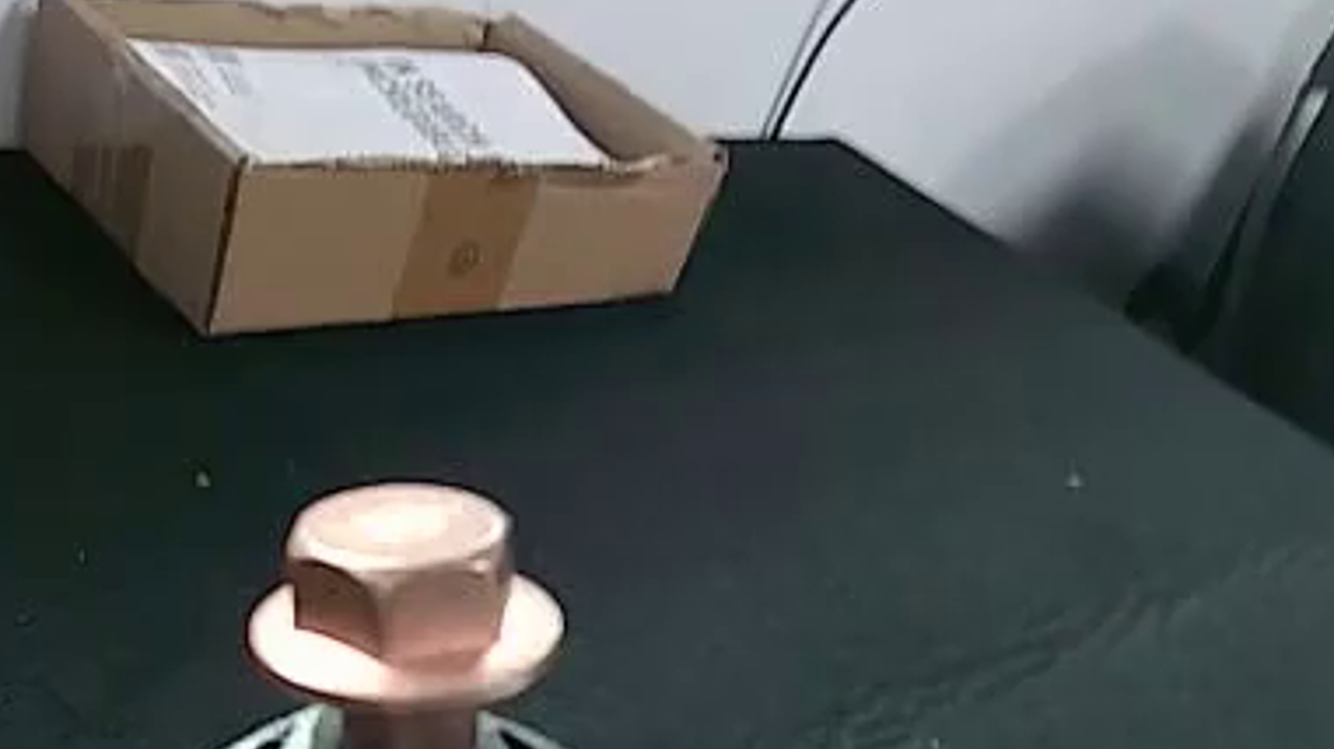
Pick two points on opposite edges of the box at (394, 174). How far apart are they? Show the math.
Physical size: about 26.4 cm
Opposite edges: (34, 151), (711, 195)
Size in the image = sqrt((711 - 34)^2 + (195 - 151)^2) = 678 px
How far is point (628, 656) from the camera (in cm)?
46.4
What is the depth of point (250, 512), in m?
0.466
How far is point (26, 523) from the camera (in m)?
0.434
